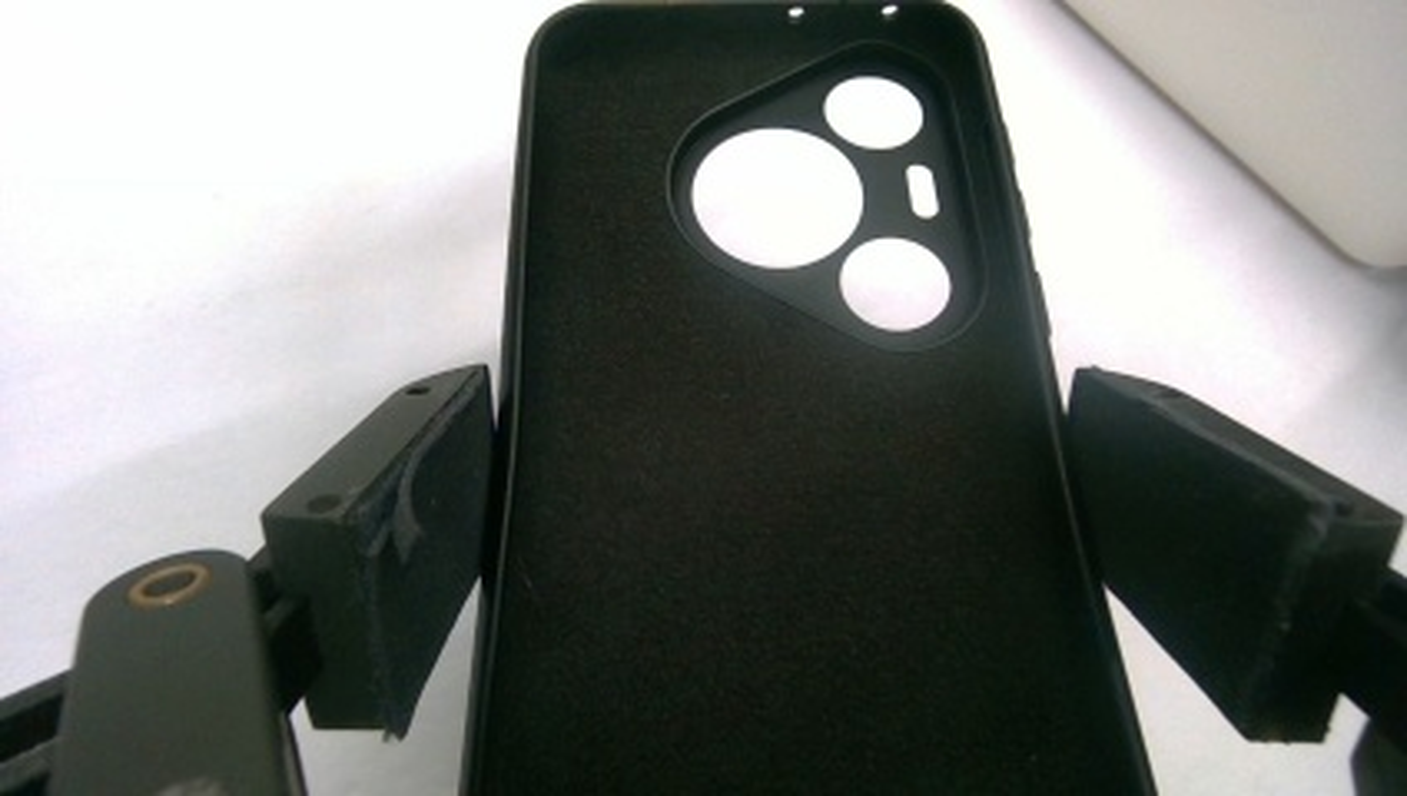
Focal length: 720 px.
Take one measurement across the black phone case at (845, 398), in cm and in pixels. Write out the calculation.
Real size: about 6.9 cm
Edge pixels: (506, 398), (1056, 398)
Size in the image = 1056 - 506 = 550 px
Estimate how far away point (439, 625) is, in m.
0.076
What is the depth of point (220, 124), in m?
0.184
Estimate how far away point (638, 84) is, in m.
0.114
